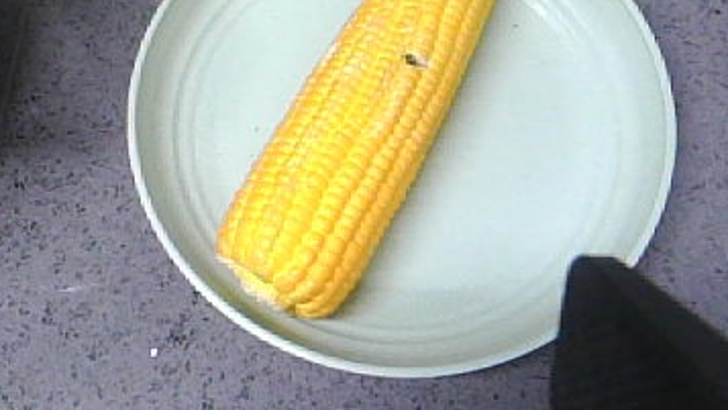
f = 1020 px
[request] Suppose the fingertips of the gripper sit at the origin. Along the camera axes, x right, y down, z forward, where is the corn, in centimetres?
[reply] (1.0, 1.6, 20.4)
